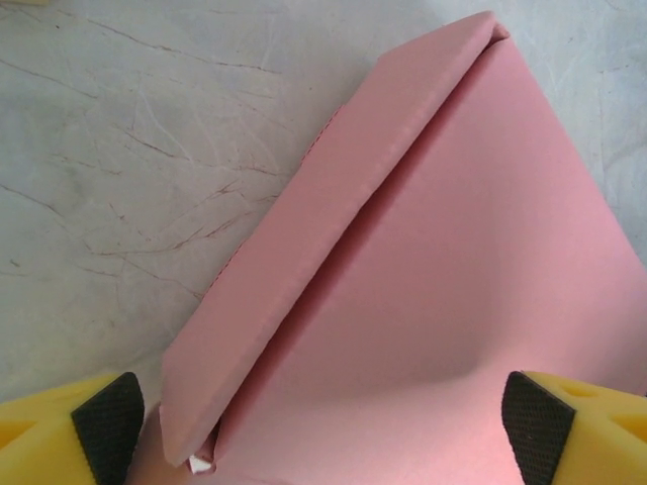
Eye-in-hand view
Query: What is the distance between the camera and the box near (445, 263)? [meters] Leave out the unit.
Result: 0.086
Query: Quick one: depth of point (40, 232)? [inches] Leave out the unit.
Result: 3.5
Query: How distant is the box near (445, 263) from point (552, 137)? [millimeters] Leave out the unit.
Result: 40
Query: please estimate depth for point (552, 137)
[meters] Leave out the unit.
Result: 0.092
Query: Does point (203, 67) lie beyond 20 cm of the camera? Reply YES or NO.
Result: NO
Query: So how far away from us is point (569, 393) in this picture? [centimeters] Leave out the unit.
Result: 7.6
